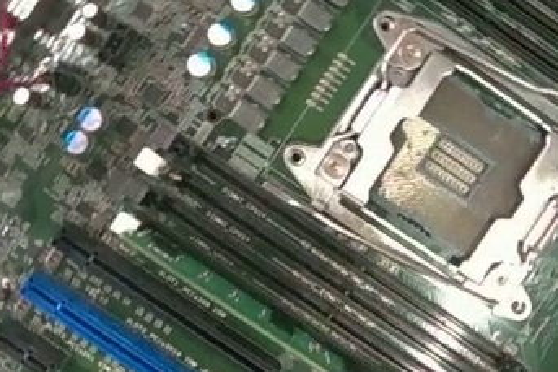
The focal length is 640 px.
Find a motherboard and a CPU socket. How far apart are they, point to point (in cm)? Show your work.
Motherboard: pixel (360, 127), depth ≈ 21.9 cm
CPU socket: pixel (457, 164), depth ≈ 22.3 cm
Offset in the image plane ≈ 3.7 cm
Depth offset = 22.3 - 21.9 = 0.4 cm
Distance = sqrt(offset in the image plane^2 + depth offset^2) = sqrt(3.7^2 + 0.4^2) = 3.7 cm
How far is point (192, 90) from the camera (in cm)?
22.5
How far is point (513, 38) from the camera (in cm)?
22.0
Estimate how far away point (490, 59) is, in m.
0.225
